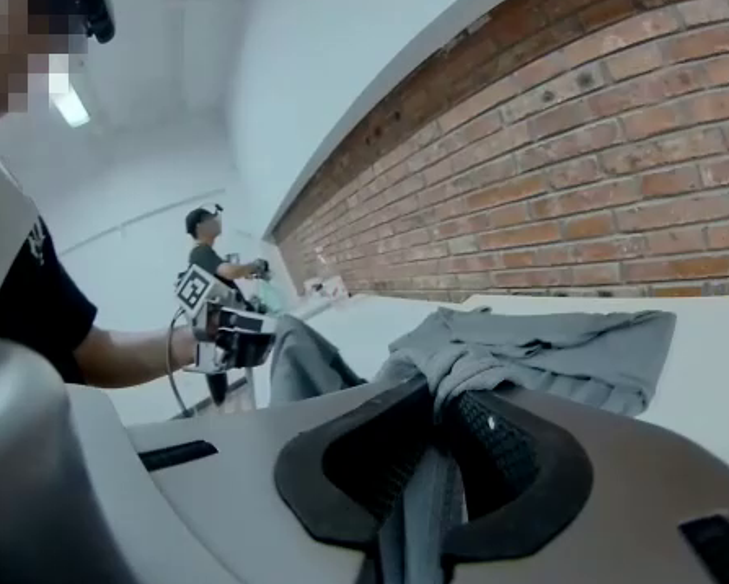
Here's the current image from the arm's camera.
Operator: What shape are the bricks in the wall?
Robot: The bricks are rectangular.
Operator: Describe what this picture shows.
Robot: A black-tipped gripper pinches grey fabric at a white table while a person wearing a device on their hand works beside it and another person stands in the background.
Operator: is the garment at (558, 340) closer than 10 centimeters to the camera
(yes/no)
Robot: no
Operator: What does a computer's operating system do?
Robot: It manages the computer's hardware and lets other programs run on it.
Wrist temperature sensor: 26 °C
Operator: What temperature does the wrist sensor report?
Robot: 26 °C
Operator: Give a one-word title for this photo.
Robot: Grasping
